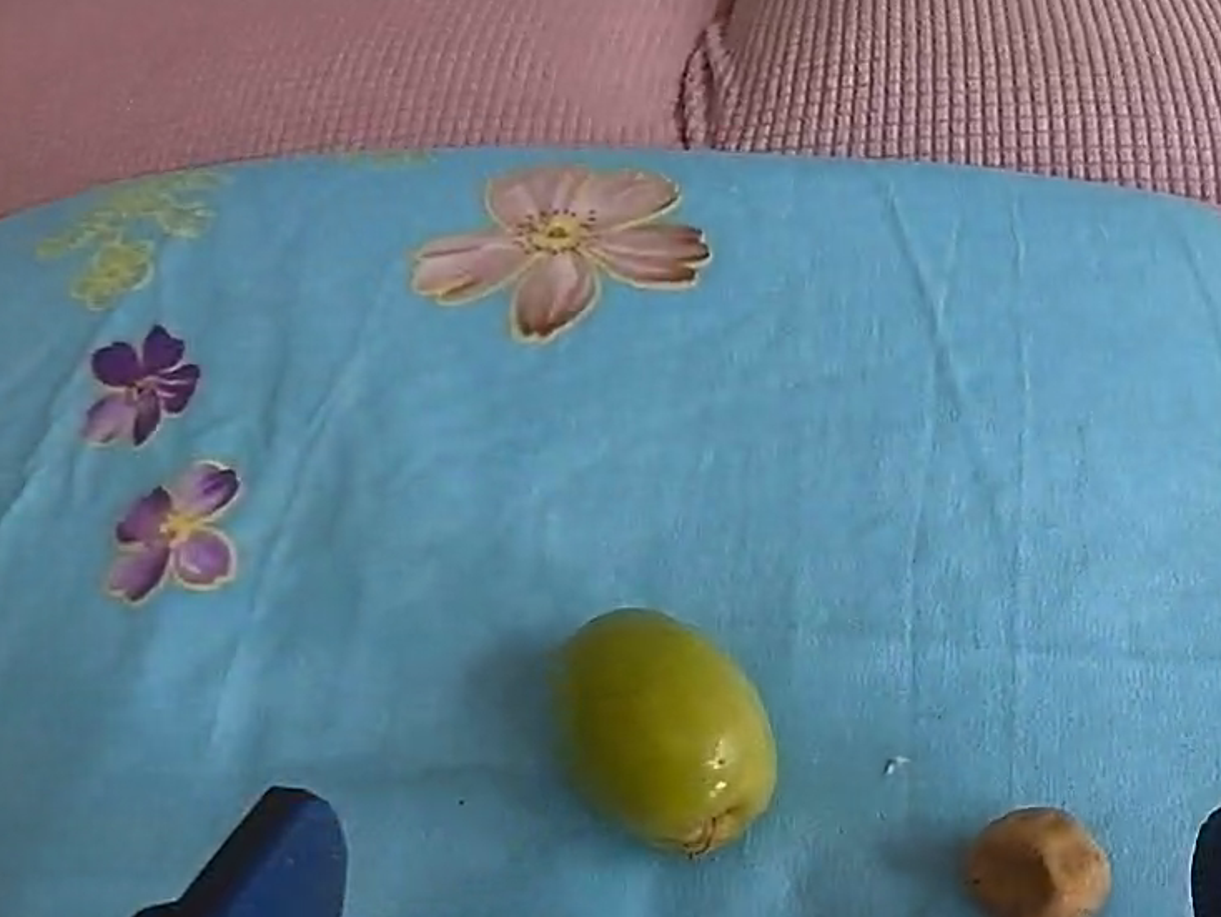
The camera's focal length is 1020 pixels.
Input: Taking x as the pixel column, increasing rightward, which object would argmax over x return: the green fruit at column 661, row 734 or the small tan fruit at column 1038, row 869?
(1) the small tan fruit
(2) the green fruit
Output: 1
Input: To slide the green fruit at column 661, row 734 away from the small tan fruit at column 1038, row 869, which way should I push it, left or right, from the camera's view?
(1) left
(2) right
Output: 1
